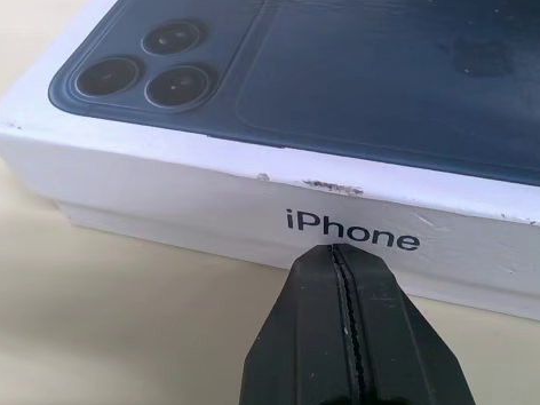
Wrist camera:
How distant is the lid near (152,190) from the spot at pixel (356,92)? 5.1 centimeters
Distance of the lid near (152,190) from the lens? 10.5 centimeters
Give the 3D distance separating the spot at pixel (70,44) and the spot at pixel (89,82). 2.0 centimeters
How far back from the lens is the spot at pixel (417,265)? 9.8 centimeters
From where the camera sits, does the spot at pixel (70,44) lie nearer than the spot at pixel (356,92)? True or false? false
how far is the spot at pixel (417,265) from the spot at pixel (378,237) in real life 1.3 centimeters
Give an estimate of the distance between the spot at pixel (70,54) and the spot at pixel (323,307). 9.6 centimeters
Give me the range from the camera to the spot at pixel (70,54). 12.0 centimeters
